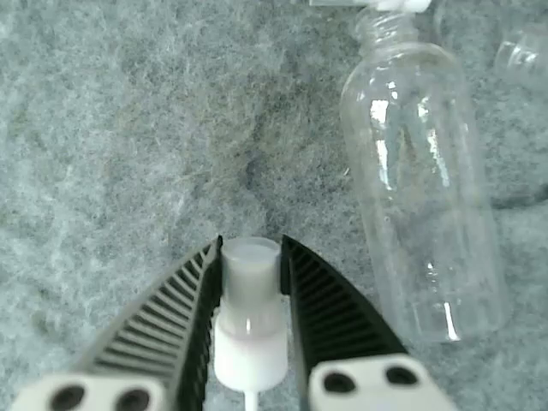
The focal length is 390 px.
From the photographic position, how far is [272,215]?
0.155 m

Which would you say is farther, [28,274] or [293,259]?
[28,274]

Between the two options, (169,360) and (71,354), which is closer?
(169,360)

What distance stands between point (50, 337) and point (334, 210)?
0.135 meters

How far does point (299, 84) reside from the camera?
0.482ft

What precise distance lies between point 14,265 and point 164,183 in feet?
0.248

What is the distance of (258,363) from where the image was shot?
0.420 ft

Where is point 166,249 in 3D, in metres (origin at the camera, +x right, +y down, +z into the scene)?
(-0.044, 0.017, 0.159)

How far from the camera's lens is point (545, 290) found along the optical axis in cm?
15.2

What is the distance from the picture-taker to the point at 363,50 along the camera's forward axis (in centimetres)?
14.3

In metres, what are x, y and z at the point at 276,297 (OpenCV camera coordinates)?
(0.001, 0.029, 0.128)

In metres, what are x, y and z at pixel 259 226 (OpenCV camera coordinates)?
(-0.006, 0.007, 0.156)

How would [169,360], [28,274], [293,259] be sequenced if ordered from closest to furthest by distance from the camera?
[169,360]
[293,259]
[28,274]

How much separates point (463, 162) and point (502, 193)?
1.9 cm

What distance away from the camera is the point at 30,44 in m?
0.152

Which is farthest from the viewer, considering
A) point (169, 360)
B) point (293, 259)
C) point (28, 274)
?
point (28, 274)

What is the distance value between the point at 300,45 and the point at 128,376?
0.123m

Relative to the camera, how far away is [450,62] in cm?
14.1

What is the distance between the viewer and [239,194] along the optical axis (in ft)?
0.506

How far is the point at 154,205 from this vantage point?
0.515 feet

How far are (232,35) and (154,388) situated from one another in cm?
12.4

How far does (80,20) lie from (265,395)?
168 mm

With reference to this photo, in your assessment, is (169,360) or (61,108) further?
(61,108)
